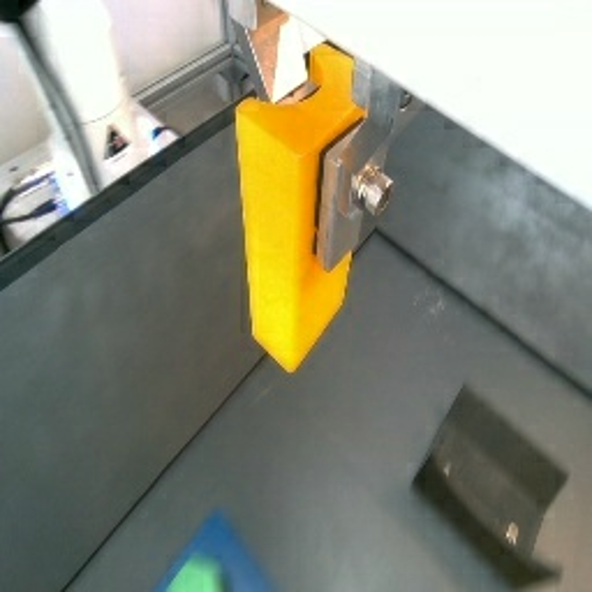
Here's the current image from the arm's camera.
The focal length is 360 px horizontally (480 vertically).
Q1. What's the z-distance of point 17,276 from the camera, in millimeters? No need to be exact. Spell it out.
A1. three hundred thirty-seven millimetres

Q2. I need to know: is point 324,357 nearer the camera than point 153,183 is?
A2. no

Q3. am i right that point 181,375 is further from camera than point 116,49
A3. no

